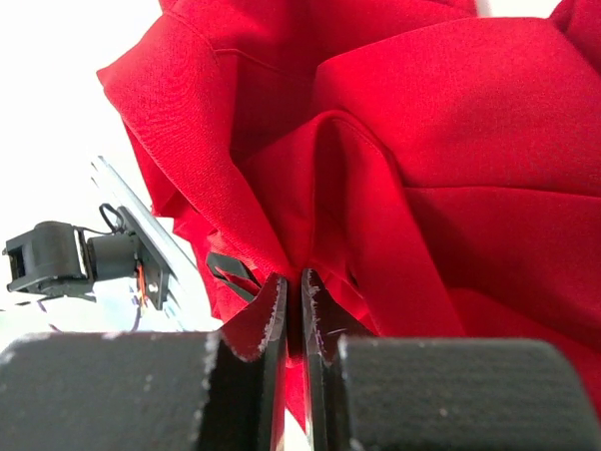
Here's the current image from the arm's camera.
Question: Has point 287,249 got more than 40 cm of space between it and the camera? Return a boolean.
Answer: False

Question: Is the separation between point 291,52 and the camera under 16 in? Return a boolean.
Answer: True

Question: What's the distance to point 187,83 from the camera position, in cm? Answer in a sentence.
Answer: In camera coordinates, point 187,83 has a depth of 16.4 cm.

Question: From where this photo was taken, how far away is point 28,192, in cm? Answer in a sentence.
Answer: Measured from the camera, point 28,192 is 75.4 cm away.

